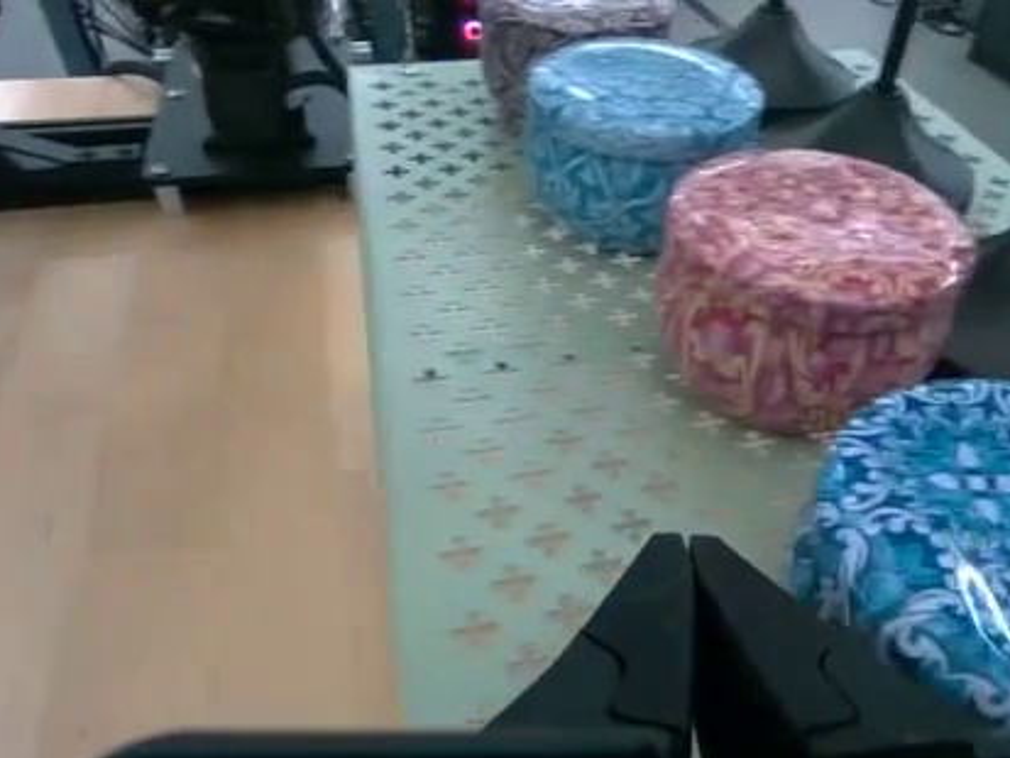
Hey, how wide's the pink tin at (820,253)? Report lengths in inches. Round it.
2 in
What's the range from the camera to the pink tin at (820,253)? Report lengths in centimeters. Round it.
15 cm
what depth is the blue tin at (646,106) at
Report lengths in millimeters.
191 mm
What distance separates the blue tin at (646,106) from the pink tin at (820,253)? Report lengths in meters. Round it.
0.07 m
